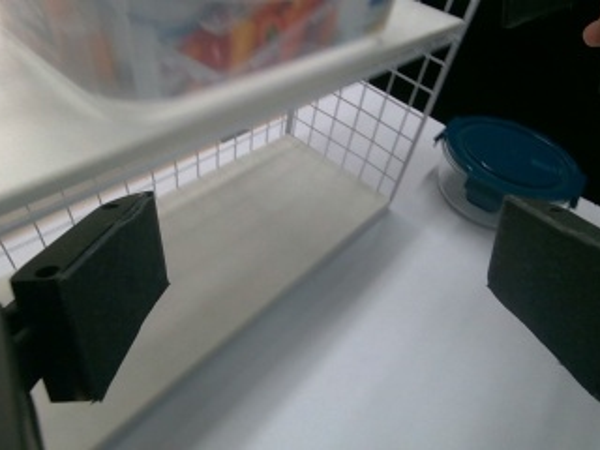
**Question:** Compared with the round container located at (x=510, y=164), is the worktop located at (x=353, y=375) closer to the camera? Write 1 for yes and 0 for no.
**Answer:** 1

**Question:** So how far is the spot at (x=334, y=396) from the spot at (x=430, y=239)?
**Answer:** I'd say 20.7 centimeters.

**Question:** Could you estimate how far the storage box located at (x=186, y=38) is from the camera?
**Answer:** Looks like 14.9 centimeters.

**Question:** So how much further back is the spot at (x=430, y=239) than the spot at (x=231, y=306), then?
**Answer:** By about 11.0 centimeters.

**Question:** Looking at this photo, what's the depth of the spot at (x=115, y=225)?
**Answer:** Maybe 8.4 centimeters.

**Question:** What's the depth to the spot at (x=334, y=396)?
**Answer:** 29.6 centimeters or so.

